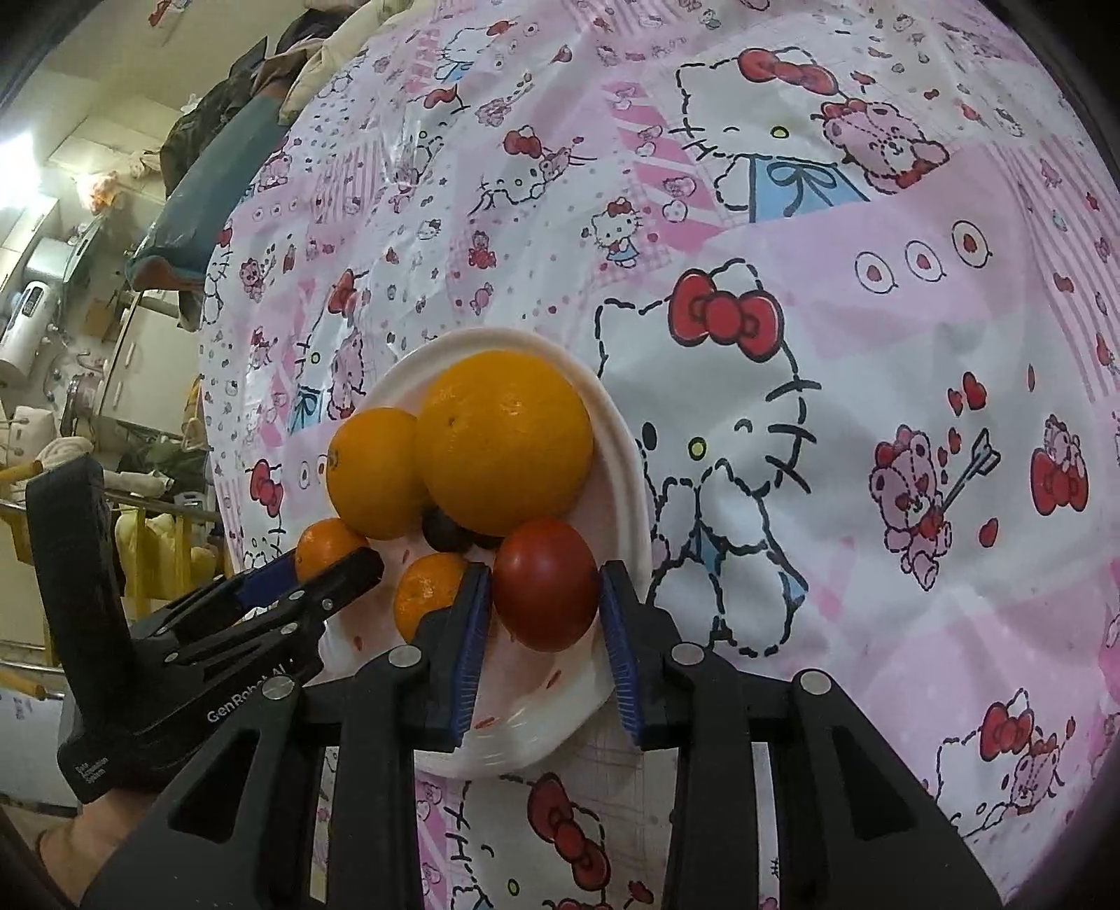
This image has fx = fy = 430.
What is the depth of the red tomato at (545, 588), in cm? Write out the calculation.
Actual size ≈ 3.9 cm
Edge pixels: (545, 518), (545, 651)
Size in pixels = 651 − 518 = 133 px
Depth = focal length × actual size / size in pixels = 430 × 3.9 / 133 = 12.6 cm
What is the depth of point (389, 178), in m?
0.316
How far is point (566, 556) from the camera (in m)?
0.119
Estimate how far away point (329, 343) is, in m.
0.281
